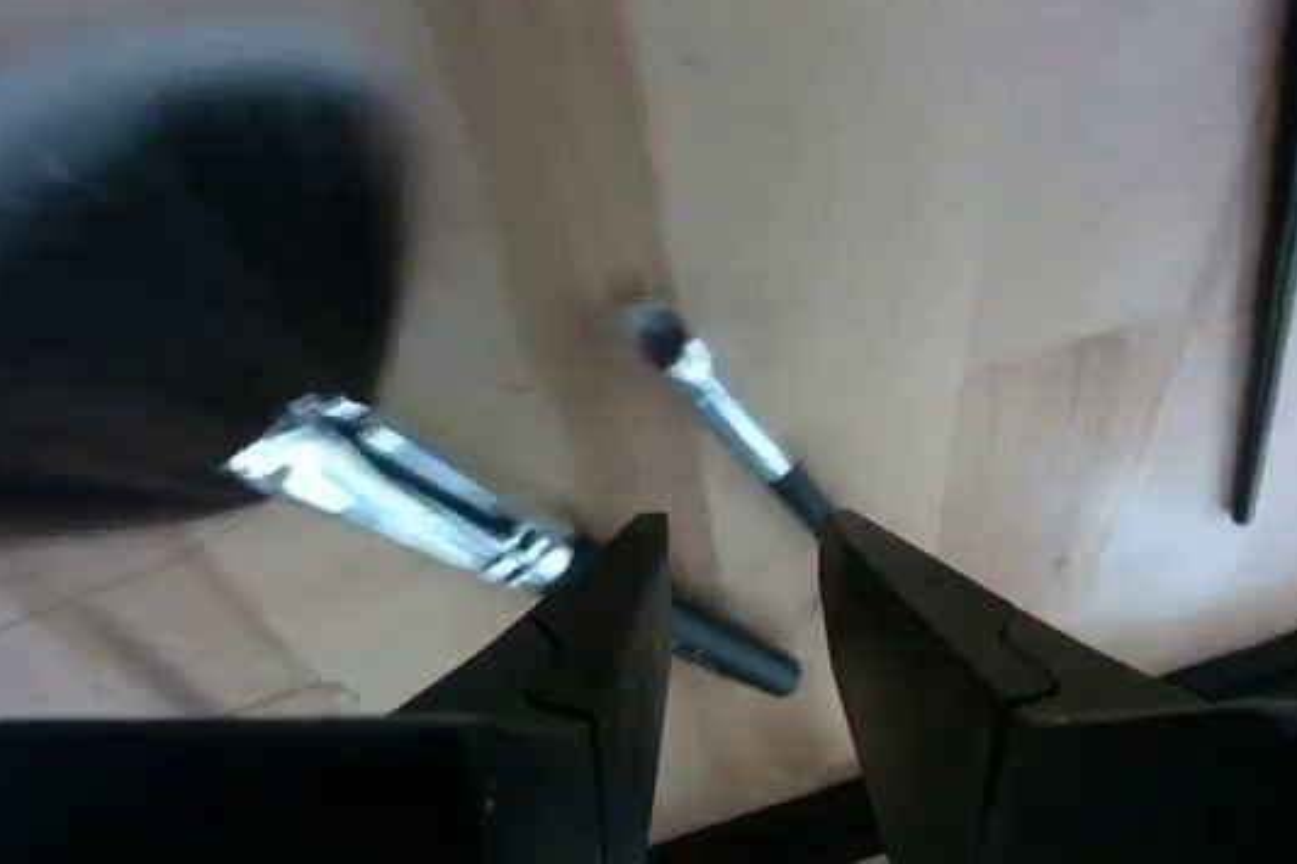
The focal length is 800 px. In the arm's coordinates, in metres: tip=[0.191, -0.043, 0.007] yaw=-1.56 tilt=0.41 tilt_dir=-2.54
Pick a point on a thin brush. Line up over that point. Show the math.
Thin brush: pixel (723, 424)
Where the gripper would land: (717, 438)
Error right in the image ≈ 0.001 m
Error up in the image ≈ 0.002 m
Image right, in the arm's axes = (cos(yaw), sin(yaw)) = (cos(-1.56), sin(-1.56)) = (0.011, -1.000)
Image up, in the arm's axes = (-sin(yaw), cos(yaw)) = (1.000, 0.011)
Move = error right × image right + error up × image up = 0.001 × (0.011, -1.000) + 0.002 × (1.000, 0.011) = (0.002, -0.001) m
Goal = tip + move = (0.191, -0.043) + (0.002, -0.001) = (0.193, -0.044) m
Length of the move = √(0.002² + (-0.001)²) = 0.002 m
Lined up before moving (within 0.02 m)? 0.002 < 0.02, so yes
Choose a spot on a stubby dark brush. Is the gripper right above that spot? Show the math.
Stubby dark brush: pixel (181, 305)
Where the gripper would land: (717, 438)
Error right in the image ≈ -0.066 m
Error up in the image ≈ 0.037 m
Image right, in the arm's axes = (cos(yaw), sin(yaw)) = (cos(-1.56), sin(-1.56)) = (0.011, -1.000)
Image up, in the arm's axes = (-sin(yaw), cos(yaw)) = (1.000, 0.011)
Move = error right × image right + error up × image up = -0.066 × (0.011, -1.000) + 0.037 × (1.000, 0.011) = (0.036, 0.066) m
Goal = tip + move = (0.191, -0.043) + (0.036, 0.066) = (0.227, 0.023) m
Length of the move = √(0.036² + 0.066²) = 0.075 m
Lined up (within 0.02 m)? 0.075 ≥ 0.02, so no
